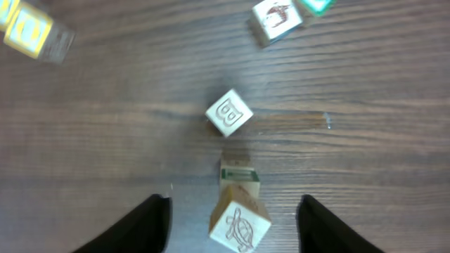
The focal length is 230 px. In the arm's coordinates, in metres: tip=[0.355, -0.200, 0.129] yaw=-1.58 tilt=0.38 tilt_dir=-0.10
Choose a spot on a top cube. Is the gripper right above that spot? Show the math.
Top cube: at (240, 226)
Going straight down, the gripper lands at: (220, 149)
Offset right in the image ~ 0.012 m
Offset up in the image ~ -0.033 m
Image right, in the arm's axes = (cos(yaw), sin(yaw)) = (cos(-1.58), sin(-1.58)) = (-0.009, -1.000)
Image up, in the arm's axes = (-sin(yaw), cos(yaw)) = (1.000, -0.009)
Move = offset right * image right + offset up * image up = 0.012 * (-0.009, -1.000) + (-0.033) * (1.000, -0.009) = (-0.033, -0.012) m
New position = tip + move = (0.355, -0.200) + (-0.033, -0.012) = (0.322, -0.212) m
Distance to move = sqrt((-0.033)**2 + (-0.012)**2) = 0.035 m
Lined up (within 0.02 m)? 0.035 >= 0.02, so no
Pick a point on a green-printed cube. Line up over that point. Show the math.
Green-printed cube: at (239, 174)
Going straight down, the gripper lands at: (220, 149)
Offset right in the image ~ 0.015 m
Offset up in the image ~ -0.011 m
Image right, in the arm's axes = (cos(yaw), sin(yaw)) = (cos(-1.58), sin(-1.58)) = (-0.009, -1.000)
Image up, in the arm's axes = (-sin(yaw), cos(yaw)) = (1.000, -0.009)
Move = offset right * image right + offset up * image up = 0.015 * (-0.009, -1.000) + (-0.011) * (1.000, -0.009) = (-0.011, -0.015) m
New position = tip + move = (0.355, -0.200) + (-0.011, -0.015) = (0.344, -0.215) m
Distance to move = sqrt((-0.011)**2 + (-0.015)**2) = 0.019 m
Already lined up (within 0.02 m)? 0.019 < 0.02, so yes
